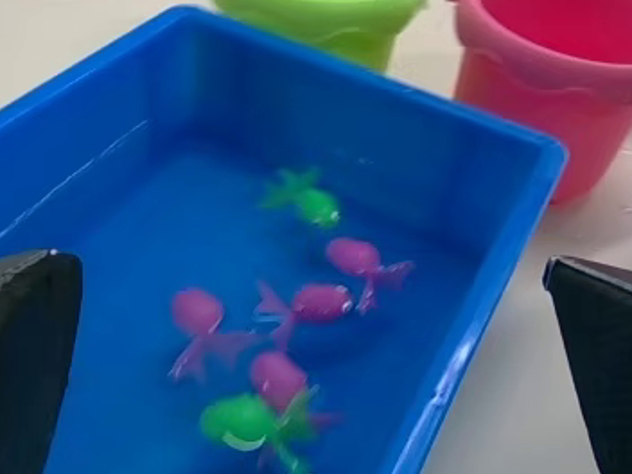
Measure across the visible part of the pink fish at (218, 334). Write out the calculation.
Physical span: about 2.7 cm
Endpoints: (186, 334), (254, 336)
Span in pixels = sqrt((254 - 186)^2 + (336 - 334)^2) = 68 px
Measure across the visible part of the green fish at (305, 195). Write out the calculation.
Physical span: about 2.5 cm
Endpoints: (299, 216), (315, 168)
Span in pixels = sqrt((315 - 299)^2 + (216 - 168)^2) = 51 px
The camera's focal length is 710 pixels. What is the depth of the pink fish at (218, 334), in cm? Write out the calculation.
Distance = focal length * physical span / span in pixels = 710 * 2.7 / 68 = 28.2 cm
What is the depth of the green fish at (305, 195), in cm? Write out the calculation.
Distance = focal length * physical span / span in pixels = 710 * 2.5 / 51 = 34.8 cm
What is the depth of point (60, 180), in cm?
30.4
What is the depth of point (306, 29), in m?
0.35
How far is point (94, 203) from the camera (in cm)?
32.4
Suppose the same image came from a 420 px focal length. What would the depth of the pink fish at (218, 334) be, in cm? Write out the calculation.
Distance = focal length * physical span / span in pixels = 420 * 2.7 / 68 = 16.7 cm
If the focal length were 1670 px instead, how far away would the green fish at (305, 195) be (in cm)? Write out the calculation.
Distance = focal length * physical span / span in pixels = 1670 * 2.5 / 51 = 81.9 cm
